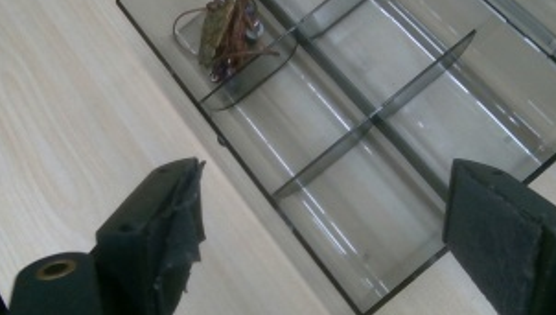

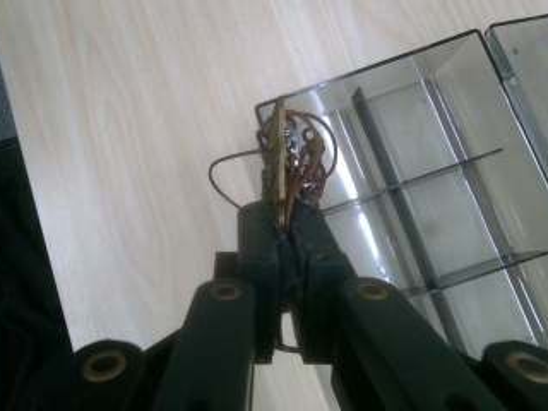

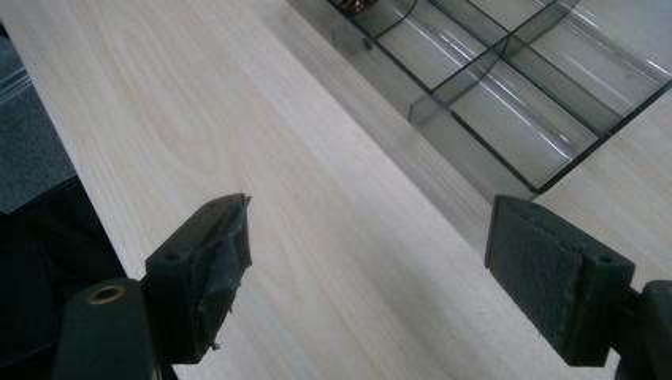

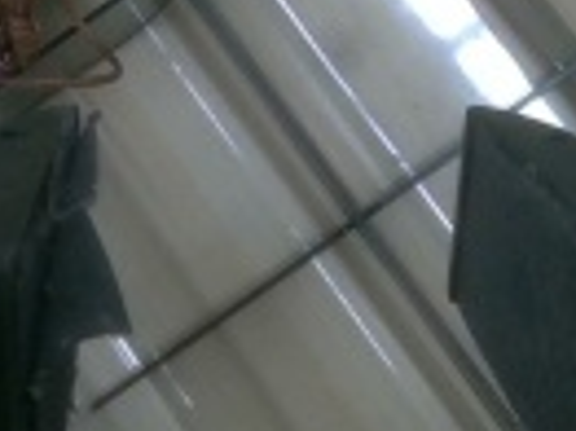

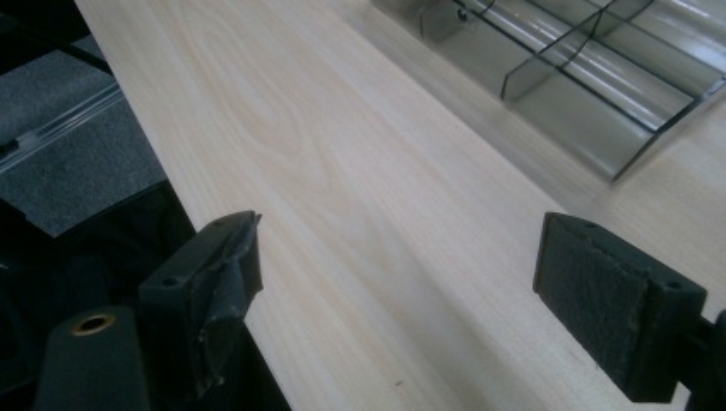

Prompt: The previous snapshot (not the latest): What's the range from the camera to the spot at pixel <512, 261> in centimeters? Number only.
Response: 9.5

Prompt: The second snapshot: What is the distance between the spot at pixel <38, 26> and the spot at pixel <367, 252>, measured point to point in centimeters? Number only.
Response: 26.9

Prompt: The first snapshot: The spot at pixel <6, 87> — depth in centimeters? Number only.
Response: 24.9

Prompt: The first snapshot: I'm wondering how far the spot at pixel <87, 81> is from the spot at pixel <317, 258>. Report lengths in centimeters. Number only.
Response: 16.9

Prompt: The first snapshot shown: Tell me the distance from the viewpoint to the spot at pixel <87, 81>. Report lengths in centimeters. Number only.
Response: 23.9

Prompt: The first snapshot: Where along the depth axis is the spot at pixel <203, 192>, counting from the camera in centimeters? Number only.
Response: 21.3

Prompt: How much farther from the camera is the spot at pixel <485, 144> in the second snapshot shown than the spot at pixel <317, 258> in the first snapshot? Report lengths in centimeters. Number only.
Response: 4.3

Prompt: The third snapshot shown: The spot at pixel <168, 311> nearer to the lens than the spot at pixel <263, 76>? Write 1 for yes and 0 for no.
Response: 1

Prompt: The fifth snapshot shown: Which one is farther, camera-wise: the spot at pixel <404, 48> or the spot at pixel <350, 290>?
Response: spot at pixel <404, 48>

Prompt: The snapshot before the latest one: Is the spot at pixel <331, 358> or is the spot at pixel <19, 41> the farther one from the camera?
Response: spot at pixel <331, 358>

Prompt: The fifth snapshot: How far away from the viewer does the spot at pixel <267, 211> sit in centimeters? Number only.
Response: 18.0

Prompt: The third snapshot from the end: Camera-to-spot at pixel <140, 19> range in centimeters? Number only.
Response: 22.5

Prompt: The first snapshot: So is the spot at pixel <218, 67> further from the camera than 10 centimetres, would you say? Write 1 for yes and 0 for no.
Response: 1

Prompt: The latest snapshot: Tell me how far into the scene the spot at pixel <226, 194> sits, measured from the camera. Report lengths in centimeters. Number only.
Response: 18.8

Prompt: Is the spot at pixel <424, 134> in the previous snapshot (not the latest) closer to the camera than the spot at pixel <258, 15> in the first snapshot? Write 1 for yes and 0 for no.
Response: 1

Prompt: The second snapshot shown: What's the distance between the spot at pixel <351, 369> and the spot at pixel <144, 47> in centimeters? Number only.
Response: 24.6

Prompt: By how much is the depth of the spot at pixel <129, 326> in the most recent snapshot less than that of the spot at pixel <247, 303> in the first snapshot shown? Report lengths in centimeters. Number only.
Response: 13.7

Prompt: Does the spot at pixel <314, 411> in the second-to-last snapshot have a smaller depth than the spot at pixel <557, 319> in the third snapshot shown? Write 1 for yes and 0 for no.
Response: 0

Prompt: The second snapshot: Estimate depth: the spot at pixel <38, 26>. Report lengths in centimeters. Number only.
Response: 24.5

